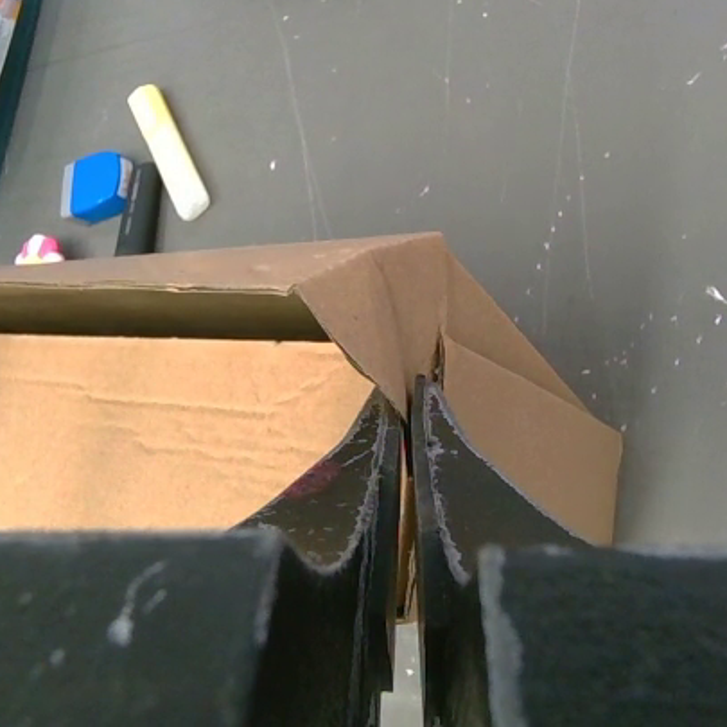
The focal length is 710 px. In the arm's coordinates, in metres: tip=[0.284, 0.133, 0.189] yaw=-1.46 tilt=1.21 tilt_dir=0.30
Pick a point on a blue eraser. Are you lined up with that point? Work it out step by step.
Blue eraser: pixel (96, 180)
Spot straight below the gripper: (497, 424)
Error right in the image ~ -0.331 m
Error up in the image ~ 0.196 m
Image right, in the arm's axes = (cos(yaw), sin(yaw)) = (cos(-1.46), sin(-1.46)) = (0.111, -0.994)
Image up, in the arm's axes = (-sin(yaw), cos(yaw)) = (0.994, 0.111)
Move = error right * image right + error up * image up = -0.331 * (0.111, -0.994) + 0.196 * (0.994, 0.111) = (0.158, 0.351) m
Target = tip + move = (0.284, 0.133) + (0.158, 0.351) = (0.442, 0.484) m
Length of the move = sqrt(0.158**2 + 0.351**2) = 0.385 m
Lined up (within 0.02 m)? 0.385 >= 0.02, so no
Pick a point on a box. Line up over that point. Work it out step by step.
Box: pixel (148, 390)
Spot straight below the gripper: (497, 424)
Error right in the image ~ -0.087 m
Error up in the image ~ 0.009 m
Image right, in the arm's axes = (cos(yaw), sin(yaw)) = (cos(-1.46), sin(-1.46)) = (0.111, -0.994)
Image up, in the arm's axes = (-sin(yaw), cos(yaw)) = (0.994, 0.111)
Move = error right * image right + error up * image up = -0.087 * (0.111, -0.994) + 0.009 * (0.994, 0.111) = (-0.001, 0.087) m
Target = tip + move = (0.284, 0.133) + (-0.001, 0.087) = (0.283, 0.220) m
Length of the move = sqrt((-0.001)**2 + 0.087**2) = 0.087 m
Already lined up (within 0.02 m)? 0.087 >= 0.02, so no
